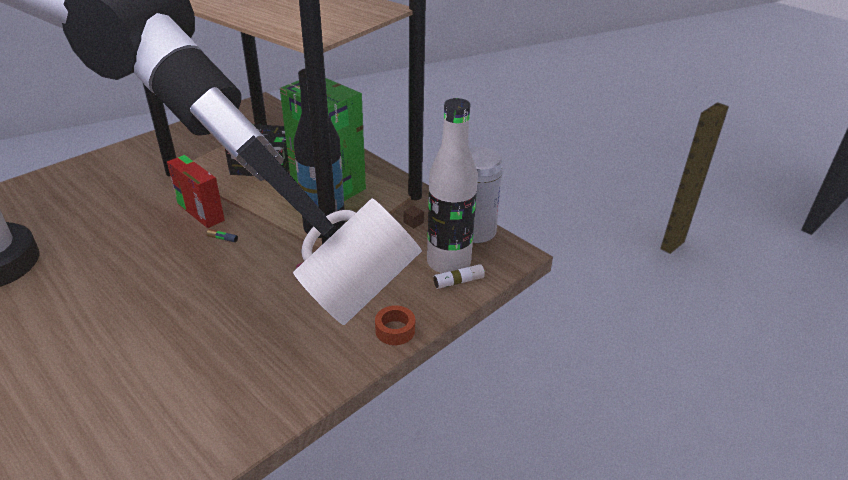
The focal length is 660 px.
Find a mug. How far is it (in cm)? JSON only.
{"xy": [355, 260], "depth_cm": 56.2}
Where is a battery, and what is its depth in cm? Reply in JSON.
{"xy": [459, 276], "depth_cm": 84.9}
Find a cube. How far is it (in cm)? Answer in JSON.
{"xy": [413, 217], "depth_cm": 94.2}
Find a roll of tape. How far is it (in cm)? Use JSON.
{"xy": [395, 334], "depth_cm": 76.2}
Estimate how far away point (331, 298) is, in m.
0.560
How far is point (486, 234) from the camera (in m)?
0.916
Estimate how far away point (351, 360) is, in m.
0.754
